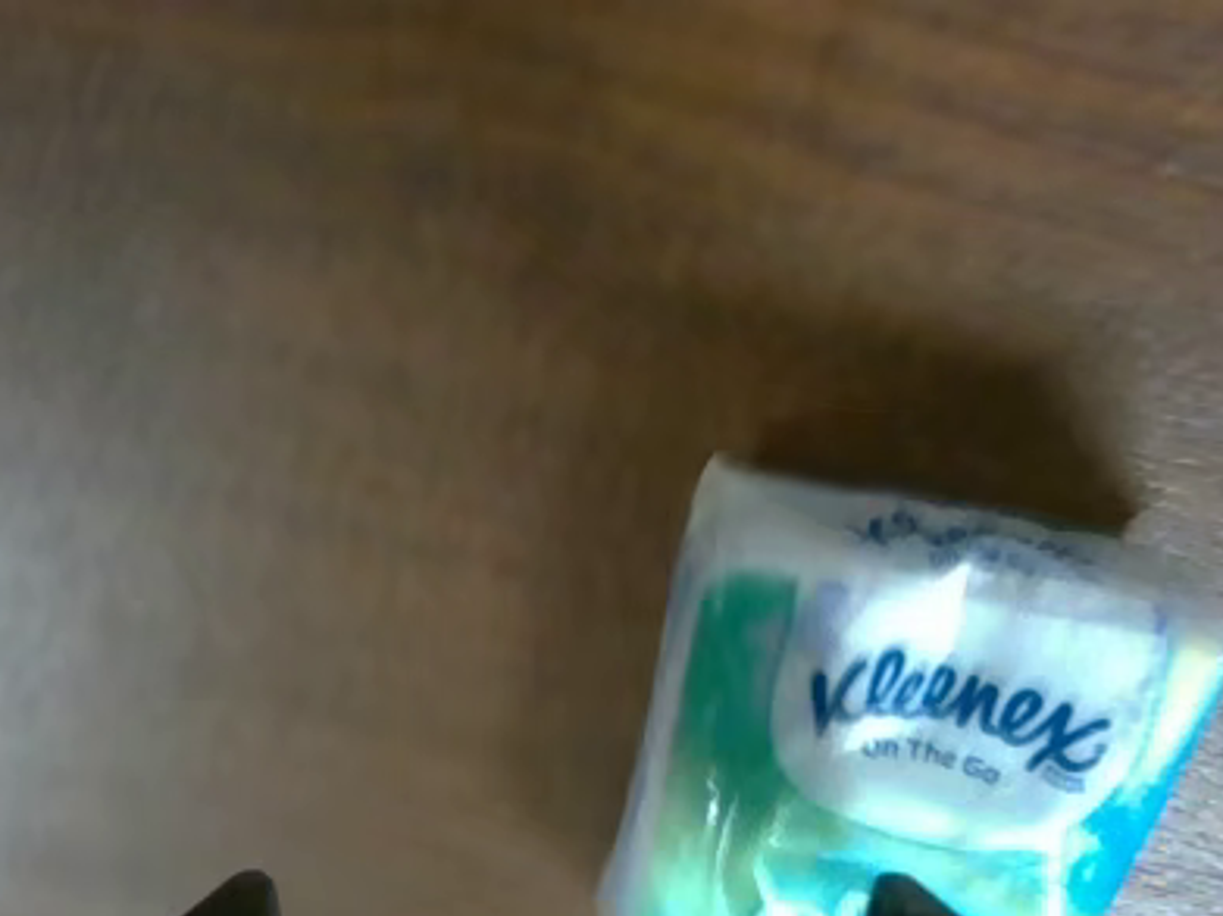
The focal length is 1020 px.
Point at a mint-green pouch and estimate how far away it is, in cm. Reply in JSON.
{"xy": [946, 670], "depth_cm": 9.6}
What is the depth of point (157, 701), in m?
0.150
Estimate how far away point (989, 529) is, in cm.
10.5
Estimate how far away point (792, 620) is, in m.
0.098
